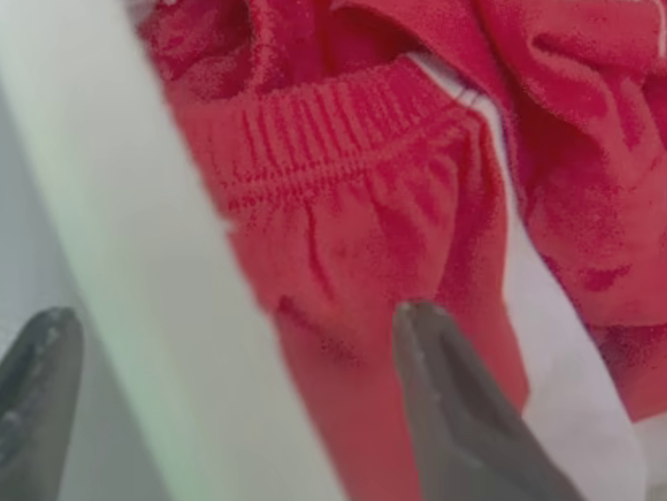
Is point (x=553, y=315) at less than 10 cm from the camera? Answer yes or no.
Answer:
no
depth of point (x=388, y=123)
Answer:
about 16 cm
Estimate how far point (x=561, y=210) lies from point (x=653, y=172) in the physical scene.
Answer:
about 2 cm
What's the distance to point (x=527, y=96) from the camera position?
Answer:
about 18 cm
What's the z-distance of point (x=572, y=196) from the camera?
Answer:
about 18 cm
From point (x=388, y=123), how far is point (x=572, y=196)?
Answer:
about 5 cm
